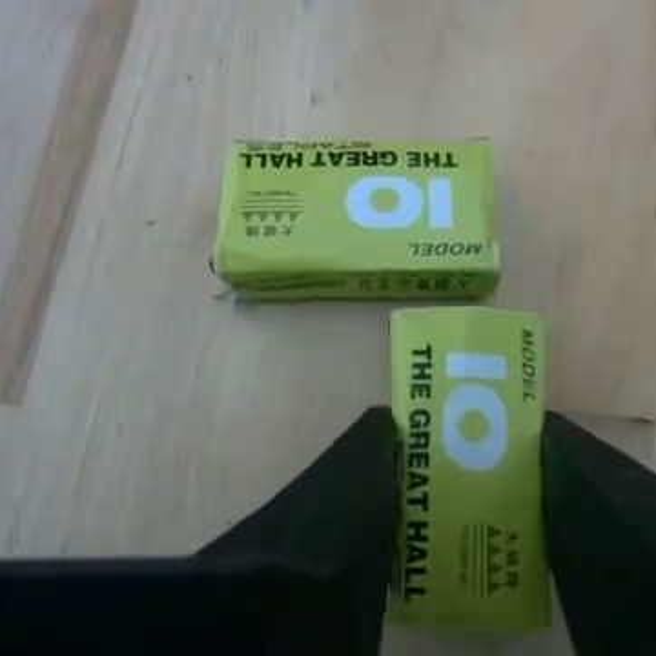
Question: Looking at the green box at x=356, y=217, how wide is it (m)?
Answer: 0.027

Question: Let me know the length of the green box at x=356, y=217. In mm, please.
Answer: 46

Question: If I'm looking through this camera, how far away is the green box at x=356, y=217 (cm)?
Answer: 9.9

